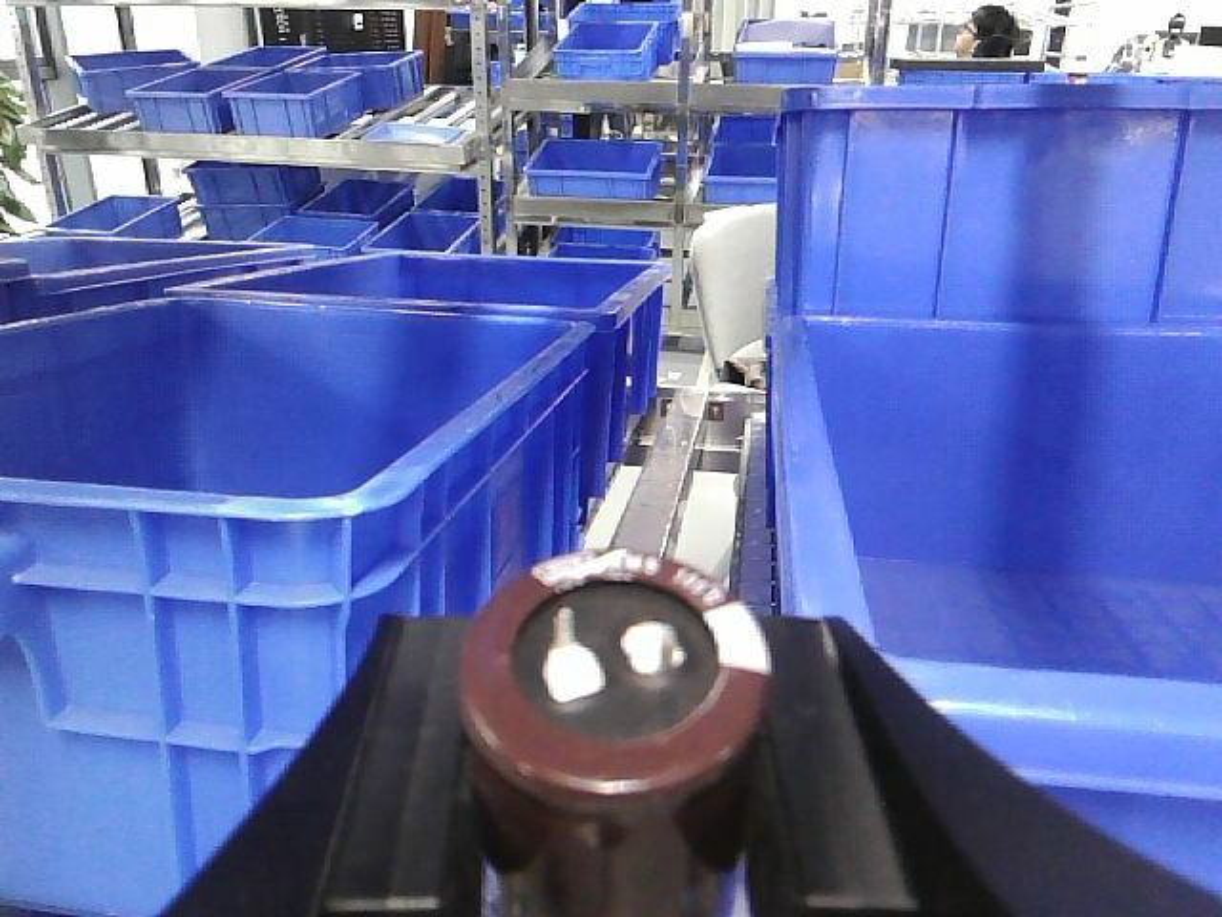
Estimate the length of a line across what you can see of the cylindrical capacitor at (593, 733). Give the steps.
Physical size ≈ 2.5 cm
Opposite edges: (468, 733), (755, 733)
Apparent size = 755 − 468 = 287 px
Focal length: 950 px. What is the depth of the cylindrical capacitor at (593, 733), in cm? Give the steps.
Distance from the camera = focal length × physical size ÷ apparent size = 950 × 2.5 ÷ 287 = 8.3 cm
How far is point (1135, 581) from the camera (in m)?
0.60
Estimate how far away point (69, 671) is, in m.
0.29
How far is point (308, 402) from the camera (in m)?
0.69
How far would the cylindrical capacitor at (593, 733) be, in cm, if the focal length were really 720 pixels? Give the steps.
Distance from the camera = focal length × physical size ÷ apparent size = 720 × 2.5 ÷ 287 = 6.3 cm
